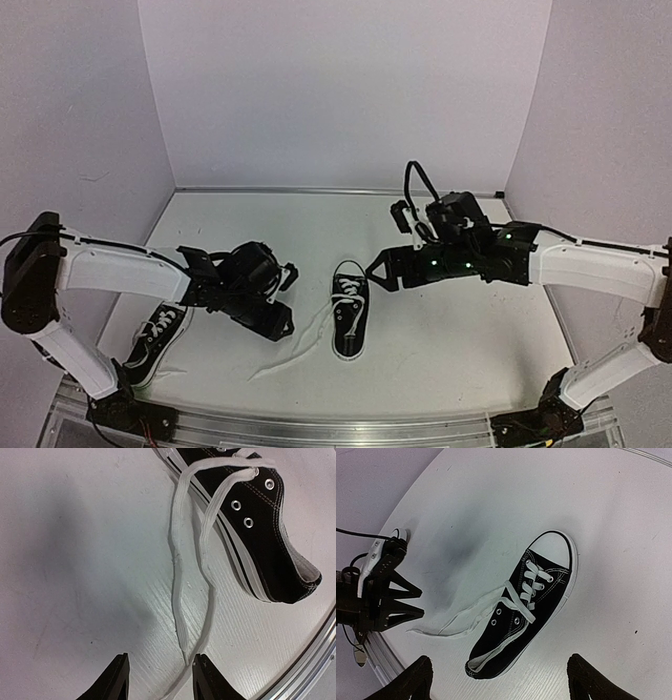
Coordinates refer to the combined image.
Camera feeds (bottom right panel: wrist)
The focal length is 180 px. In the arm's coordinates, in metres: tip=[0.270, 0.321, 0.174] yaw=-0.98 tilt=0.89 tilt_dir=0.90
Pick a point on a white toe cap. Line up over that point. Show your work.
White toe cap: pixel (553, 542)
Spot straight below the gripper: (543, 648)
Gap right in the image: about 0.033 m
Gap up in the image: about 0.149 m
Image right, in the arm's axes = (cos(yaw), sin(yaw)) = (cos(-0.98), sin(-0.98)) = (0.557, -0.830)
Image up, in the arm's axes = (-sin(yaw), cos(yaw)) = (0.830, 0.557)
Move = gap right * image right + gap up * image up = 0.033 * (0.557, -0.830) + 0.149 * (0.830, 0.557) = (0.142, 0.056) m
New position = tip + move = (0.270, 0.321) + (0.142, 0.056) = (0.412, 0.377) m
Length of the move = sqrt(0.142^2 + 0.056^2) = 0.153 m
Already lined up (within 0.02 m)? 0.153 >= 0.02, so no
